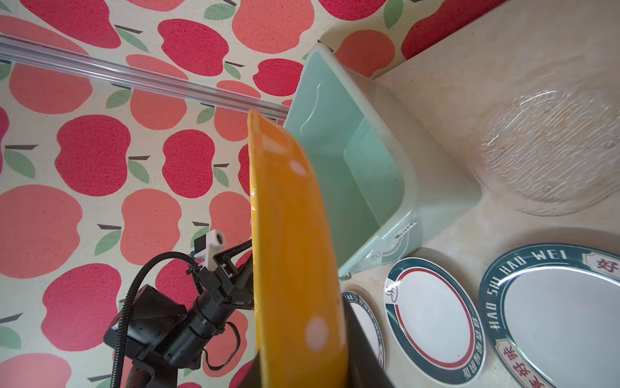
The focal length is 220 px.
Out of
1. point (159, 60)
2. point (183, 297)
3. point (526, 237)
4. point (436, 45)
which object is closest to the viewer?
point (526, 237)

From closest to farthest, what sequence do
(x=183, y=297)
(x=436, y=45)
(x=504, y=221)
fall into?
(x=504, y=221), (x=436, y=45), (x=183, y=297)

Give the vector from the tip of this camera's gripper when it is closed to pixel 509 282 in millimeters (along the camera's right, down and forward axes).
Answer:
(259, 70, 190)

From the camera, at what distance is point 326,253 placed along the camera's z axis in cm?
7.7

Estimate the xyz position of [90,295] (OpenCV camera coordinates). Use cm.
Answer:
(-53.5, 24.9, 51.8)

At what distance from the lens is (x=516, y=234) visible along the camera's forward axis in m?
0.286

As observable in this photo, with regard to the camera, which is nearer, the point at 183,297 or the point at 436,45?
the point at 436,45

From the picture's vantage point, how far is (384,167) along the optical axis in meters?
0.493

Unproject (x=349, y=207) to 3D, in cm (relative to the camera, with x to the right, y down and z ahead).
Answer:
(8.5, 4.9, 51.5)

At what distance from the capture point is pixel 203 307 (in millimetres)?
324

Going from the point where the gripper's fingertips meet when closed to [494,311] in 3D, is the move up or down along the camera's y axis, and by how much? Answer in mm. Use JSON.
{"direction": "down", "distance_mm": 111}

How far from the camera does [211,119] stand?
0.666m

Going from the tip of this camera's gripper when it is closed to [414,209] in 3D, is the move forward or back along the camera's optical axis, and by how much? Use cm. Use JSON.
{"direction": "forward", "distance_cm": 11.7}

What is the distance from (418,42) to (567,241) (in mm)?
378

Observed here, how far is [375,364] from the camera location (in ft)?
0.198

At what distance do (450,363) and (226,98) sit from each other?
0.783m

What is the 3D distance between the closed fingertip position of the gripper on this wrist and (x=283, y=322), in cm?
3.5

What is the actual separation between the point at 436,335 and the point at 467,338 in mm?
57

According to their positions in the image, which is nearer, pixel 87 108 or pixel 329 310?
pixel 329 310

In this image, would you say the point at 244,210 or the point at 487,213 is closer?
the point at 487,213

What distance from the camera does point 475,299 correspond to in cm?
32.5

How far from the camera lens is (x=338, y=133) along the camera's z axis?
0.575 m

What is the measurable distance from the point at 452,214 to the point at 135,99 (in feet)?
2.532

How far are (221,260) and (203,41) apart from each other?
1.385 feet

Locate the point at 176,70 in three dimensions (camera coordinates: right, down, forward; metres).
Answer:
(-0.358, -0.278, 0.561)

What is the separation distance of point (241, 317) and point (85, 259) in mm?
428

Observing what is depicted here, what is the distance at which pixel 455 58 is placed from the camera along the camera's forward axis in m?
0.367
